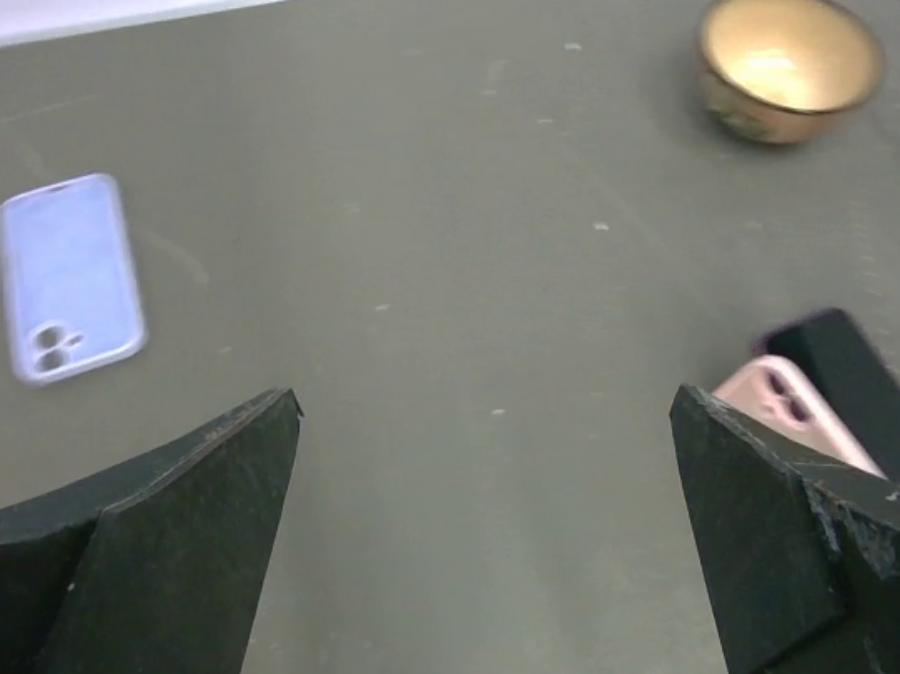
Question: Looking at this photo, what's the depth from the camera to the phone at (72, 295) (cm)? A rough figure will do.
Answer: around 44 cm

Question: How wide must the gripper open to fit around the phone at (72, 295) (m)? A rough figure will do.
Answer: around 0.09 m

